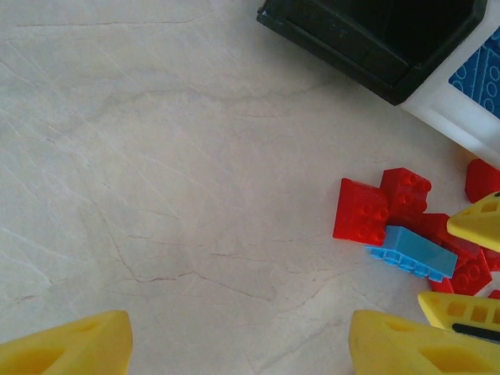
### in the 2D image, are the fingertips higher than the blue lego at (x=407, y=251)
no

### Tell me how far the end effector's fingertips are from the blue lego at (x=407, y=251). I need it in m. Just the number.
0.190

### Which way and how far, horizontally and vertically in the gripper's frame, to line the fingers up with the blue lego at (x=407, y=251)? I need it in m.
0.123 right / 0.064 down

